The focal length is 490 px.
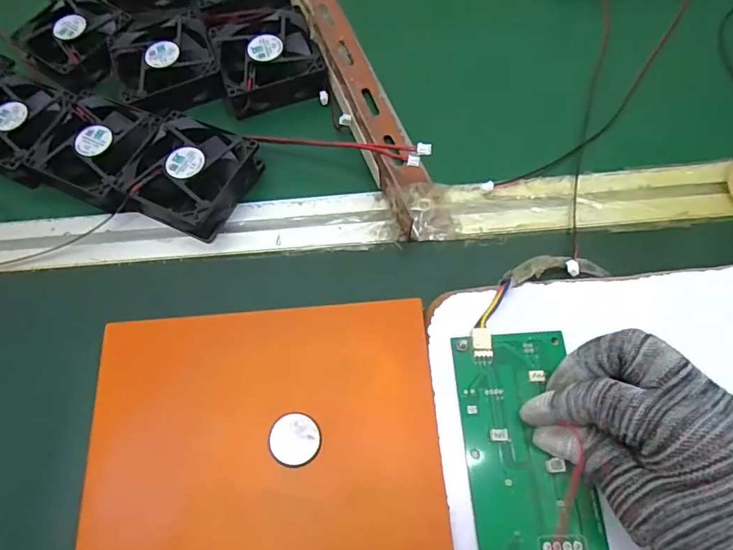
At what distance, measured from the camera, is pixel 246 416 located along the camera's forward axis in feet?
0.89

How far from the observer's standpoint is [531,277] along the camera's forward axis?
0.31m

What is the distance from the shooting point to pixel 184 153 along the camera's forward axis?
13.93 inches

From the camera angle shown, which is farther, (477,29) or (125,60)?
(477,29)

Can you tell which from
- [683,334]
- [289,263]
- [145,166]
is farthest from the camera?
[289,263]

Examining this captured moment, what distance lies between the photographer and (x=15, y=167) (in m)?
0.36

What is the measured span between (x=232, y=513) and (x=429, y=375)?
13.4 cm

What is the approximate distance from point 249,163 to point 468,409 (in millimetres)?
236

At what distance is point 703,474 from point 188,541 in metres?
0.24

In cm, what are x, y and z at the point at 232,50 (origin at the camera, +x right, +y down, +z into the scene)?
(-11.1, -18.4, 40.8)

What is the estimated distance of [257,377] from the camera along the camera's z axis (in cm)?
28.2

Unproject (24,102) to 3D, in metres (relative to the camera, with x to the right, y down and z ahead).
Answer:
(-0.276, -0.139, 0.386)

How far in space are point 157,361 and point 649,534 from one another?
0.881 feet

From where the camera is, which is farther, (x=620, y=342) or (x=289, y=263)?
(x=289, y=263)

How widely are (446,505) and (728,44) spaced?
422 millimetres

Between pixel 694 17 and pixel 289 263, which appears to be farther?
pixel 289 263

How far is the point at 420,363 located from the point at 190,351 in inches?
5.48

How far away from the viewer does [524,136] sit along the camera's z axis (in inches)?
22.15

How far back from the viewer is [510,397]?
0.921 feet

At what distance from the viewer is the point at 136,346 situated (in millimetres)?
290

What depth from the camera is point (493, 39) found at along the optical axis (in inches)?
20.87

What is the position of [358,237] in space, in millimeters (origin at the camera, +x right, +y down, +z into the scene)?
(-7, -26, 348)

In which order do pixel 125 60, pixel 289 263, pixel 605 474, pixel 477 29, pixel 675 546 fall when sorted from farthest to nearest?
pixel 289 263
pixel 477 29
pixel 125 60
pixel 605 474
pixel 675 546
